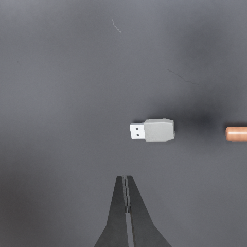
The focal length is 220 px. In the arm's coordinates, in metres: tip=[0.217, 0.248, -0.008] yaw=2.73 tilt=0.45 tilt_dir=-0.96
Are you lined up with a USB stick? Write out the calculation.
USB stick: at (153, 130)
Where the gripper would land: (144, 143)
Error right in the image ≈ 0.009 m
Error up in the image ≈ 0.017 m
Image right, in the arm's axes = (cos(yaw), sin(yaw)) = (cos(2.73), sin(2.73)) = (-0.916, 0.400)
Image up, in the arm's axes = (-sin(yaw), cos(yaw)) = (-0.400, -0.916)
Move = error right × image right + error up × image up = 0.009 × (-0.916, 0.400) + 0.017 × (-0.400, -0.916) = (-0.015, -0.012) m
Target = tip + move = (0.217, 0.248) + (-0.015, -0.012) = (0.202, 0.236) m
Distance to move = √((-0.015)² + (-0.012)²) = 0.019 m
Lined up (within 0.02 m)? 0.019 < 0.02, so yes
